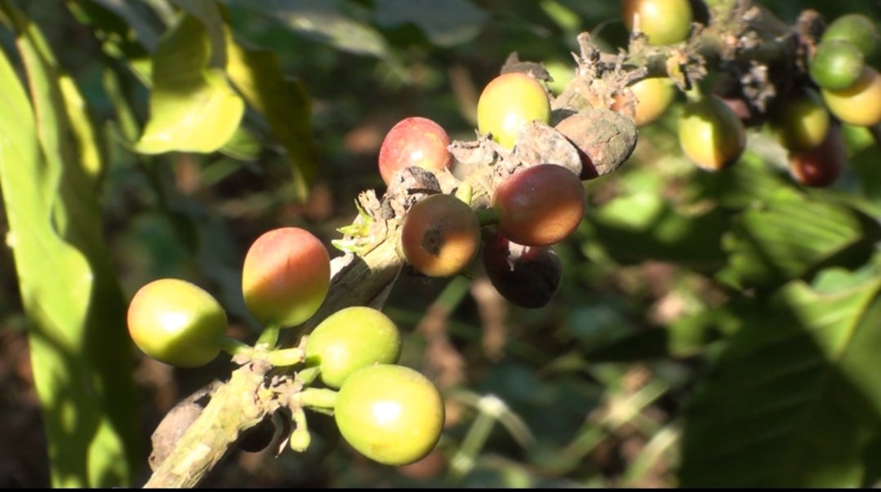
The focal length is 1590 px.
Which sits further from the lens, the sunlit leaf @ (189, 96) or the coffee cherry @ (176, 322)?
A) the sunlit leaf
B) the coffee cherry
A
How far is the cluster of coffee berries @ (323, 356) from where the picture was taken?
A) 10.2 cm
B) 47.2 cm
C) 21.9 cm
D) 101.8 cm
C
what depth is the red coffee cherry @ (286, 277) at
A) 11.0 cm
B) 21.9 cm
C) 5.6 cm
B
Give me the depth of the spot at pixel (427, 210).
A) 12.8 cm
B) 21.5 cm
B
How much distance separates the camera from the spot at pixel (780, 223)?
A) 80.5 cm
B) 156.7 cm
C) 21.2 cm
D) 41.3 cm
D
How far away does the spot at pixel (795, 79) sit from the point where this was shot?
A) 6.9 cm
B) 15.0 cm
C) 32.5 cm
C
